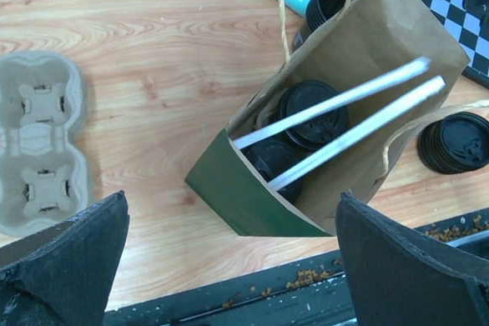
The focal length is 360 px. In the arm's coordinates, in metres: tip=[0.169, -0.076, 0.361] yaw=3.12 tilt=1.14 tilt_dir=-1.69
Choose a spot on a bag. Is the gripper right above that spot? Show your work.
Bag: pixel (384, 32)
Going straight down, the gripper lands at: (177, 232)
Offset right in the picture ~ 0.177 m
Offset up in the picture ~ 0.187 m
Picture right, in the arm's axes = (cos(yaw), sin(yaw)) = (cos(3.12), sin(3.12)) = (-1.000, 0.022)
Picture up, in the arm's axes = (-sin(yaw), cos(yaw)) = (-0.022, -1.000)
Move = offset right * picture right + offset up * picture up = 0.177 * (-1.000, 0.022) + 0.187 * (-0.022, -1.000) = (-0.181, -0.183) m
New position = tip + move = (0.169, -0.076) + (-0.181, -0.183) = (-0.012, -0.259) m
Distance to move = sqrt((-0.181)**2 + (-0.183)**2) = 0.257 m
Lined up (within 0.02 m)? 0.257 >= 0.02, so no
